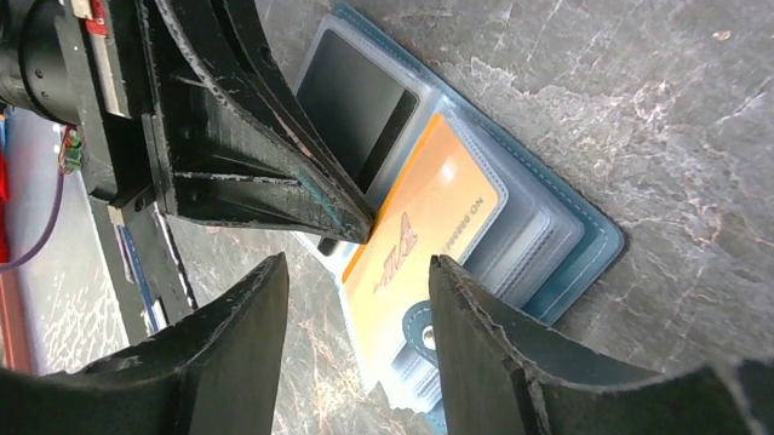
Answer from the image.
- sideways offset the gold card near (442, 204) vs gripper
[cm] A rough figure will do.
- 3 cm to the right
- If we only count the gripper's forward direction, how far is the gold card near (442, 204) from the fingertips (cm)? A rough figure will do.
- 3 cm
